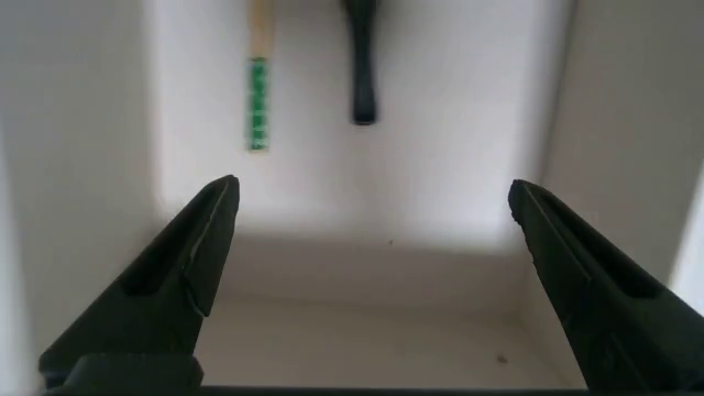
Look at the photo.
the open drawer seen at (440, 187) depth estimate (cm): 33.1
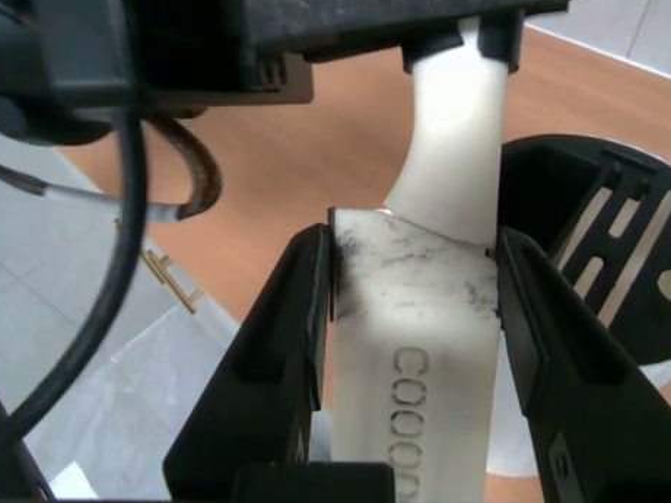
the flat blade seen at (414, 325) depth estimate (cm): 15.4
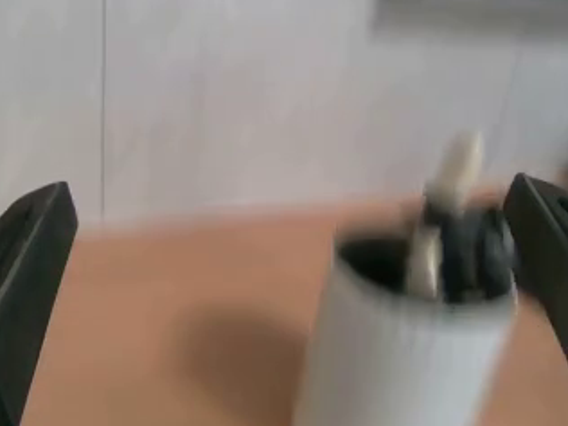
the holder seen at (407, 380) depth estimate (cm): 40.0
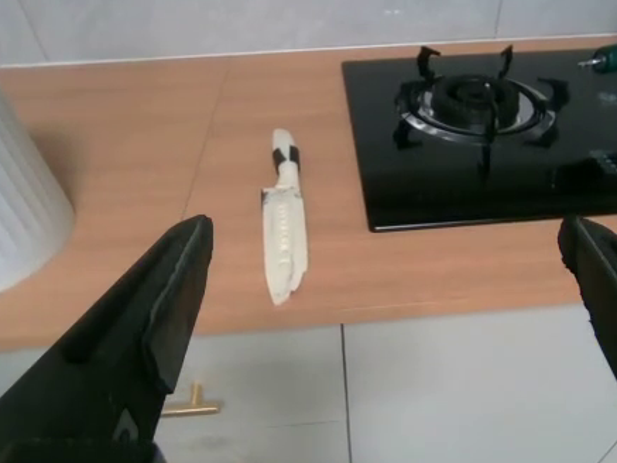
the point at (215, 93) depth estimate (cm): 65.6
